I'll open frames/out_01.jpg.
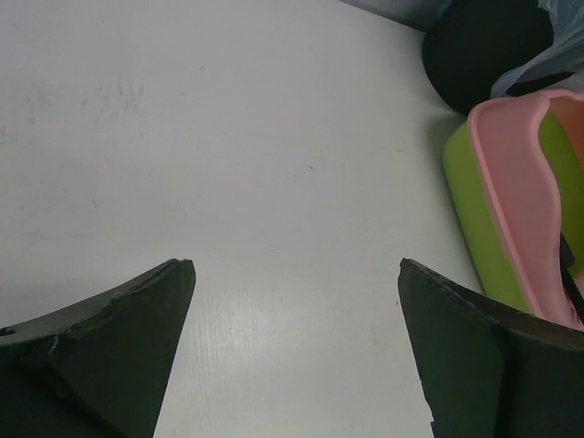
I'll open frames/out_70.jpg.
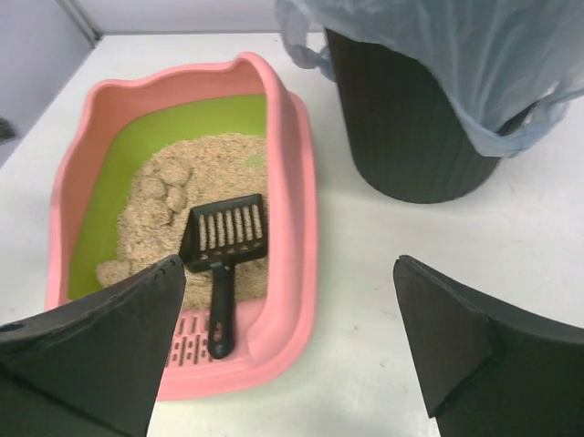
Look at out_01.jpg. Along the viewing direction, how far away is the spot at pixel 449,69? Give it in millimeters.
Somewhere near 575 millimeters.
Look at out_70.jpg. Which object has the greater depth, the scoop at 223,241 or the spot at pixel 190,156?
I'd go with the spot at pixel 190,156.
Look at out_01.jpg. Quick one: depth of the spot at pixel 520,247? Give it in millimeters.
466 millimeters.
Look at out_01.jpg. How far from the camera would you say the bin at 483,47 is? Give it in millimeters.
Roughly 519 millimeters from the viewpoint.
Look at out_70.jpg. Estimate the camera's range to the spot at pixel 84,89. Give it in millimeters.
I'd estimate 690 millimeters.
